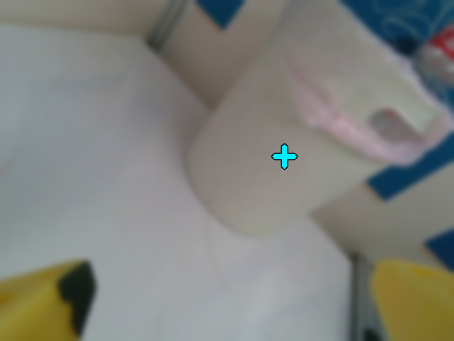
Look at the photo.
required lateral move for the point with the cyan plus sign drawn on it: right
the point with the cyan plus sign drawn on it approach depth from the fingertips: 24.4 cm
